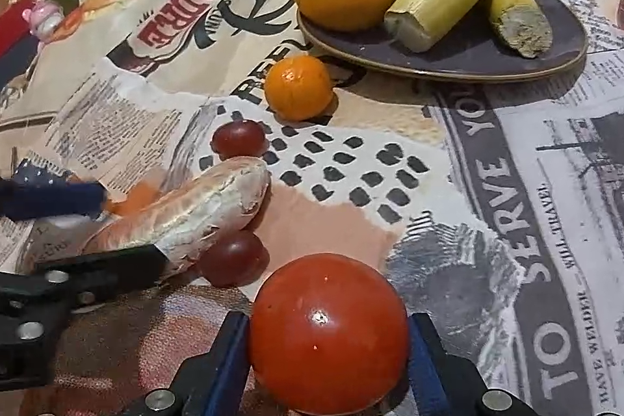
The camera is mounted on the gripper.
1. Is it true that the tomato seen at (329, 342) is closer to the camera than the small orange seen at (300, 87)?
yes
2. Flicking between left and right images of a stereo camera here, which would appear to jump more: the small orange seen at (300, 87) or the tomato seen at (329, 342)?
the tomato
